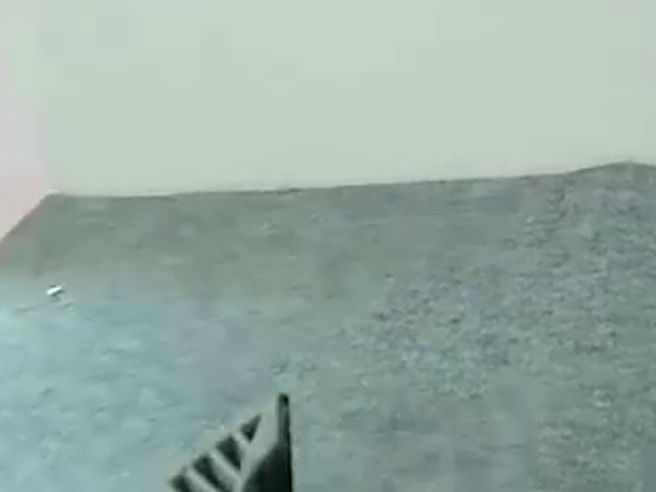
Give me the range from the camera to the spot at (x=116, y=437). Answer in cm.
41.2 centimetres
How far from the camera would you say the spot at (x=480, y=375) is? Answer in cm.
38.0 centimetres
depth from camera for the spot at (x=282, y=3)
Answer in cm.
51.4 centimetres
